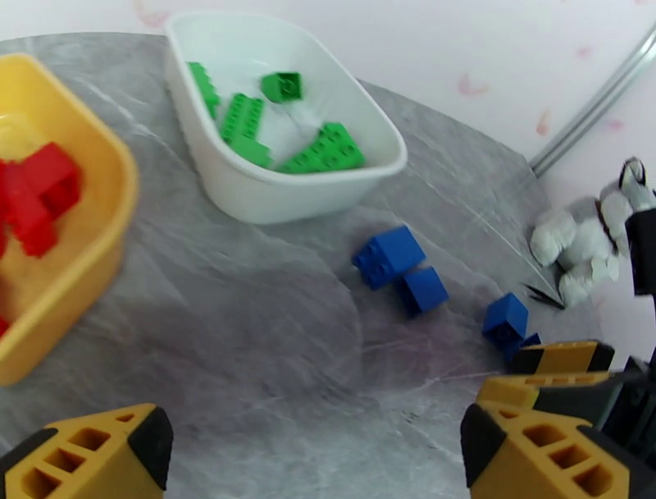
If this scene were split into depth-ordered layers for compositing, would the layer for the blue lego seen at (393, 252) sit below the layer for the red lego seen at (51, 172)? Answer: yes
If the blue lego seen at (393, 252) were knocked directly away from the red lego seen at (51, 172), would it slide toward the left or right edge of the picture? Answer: right
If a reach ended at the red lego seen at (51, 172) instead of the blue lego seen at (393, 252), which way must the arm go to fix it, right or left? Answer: right
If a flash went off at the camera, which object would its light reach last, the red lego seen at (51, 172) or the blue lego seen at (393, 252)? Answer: the blue lego
